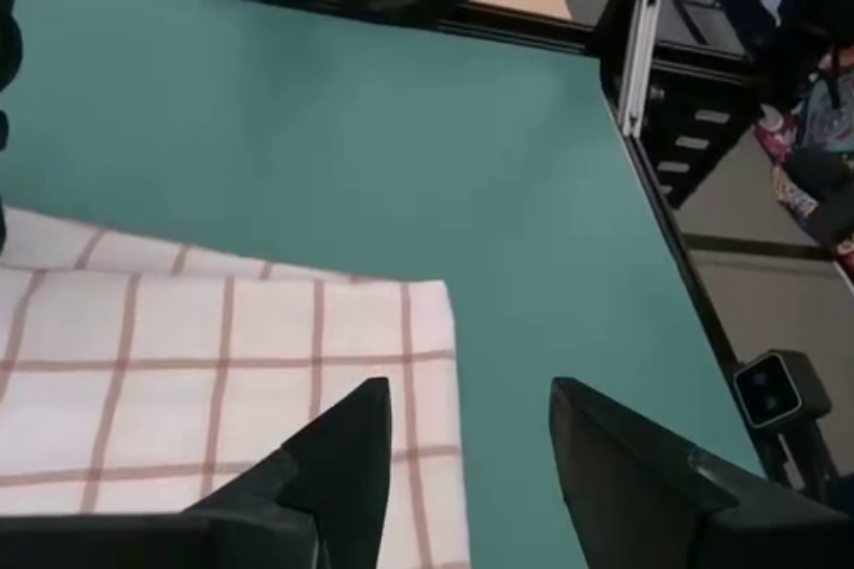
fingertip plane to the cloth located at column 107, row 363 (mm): 179
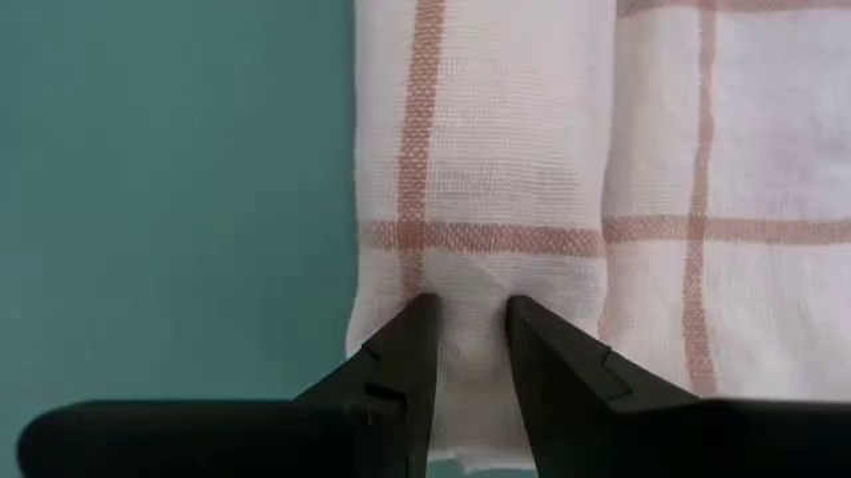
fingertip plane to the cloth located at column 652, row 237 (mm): 16
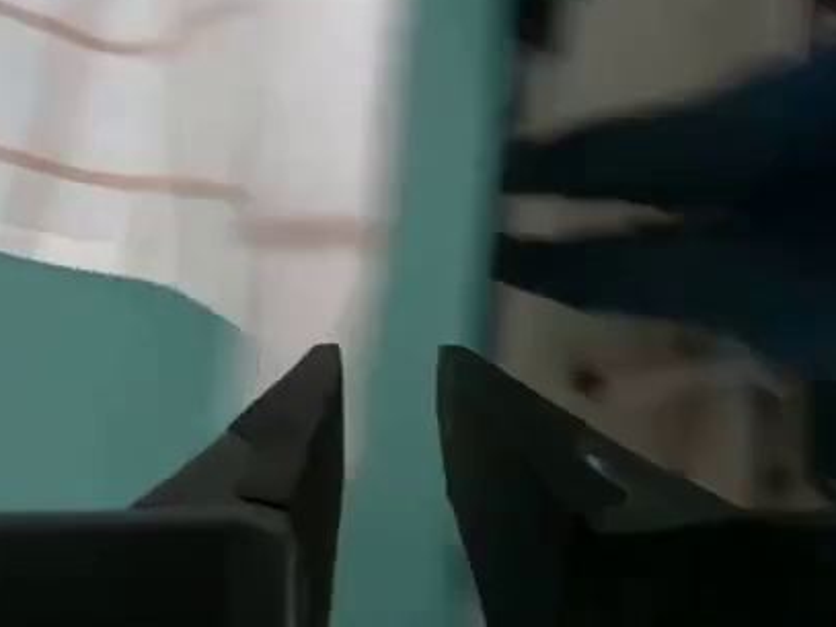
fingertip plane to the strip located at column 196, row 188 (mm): 237
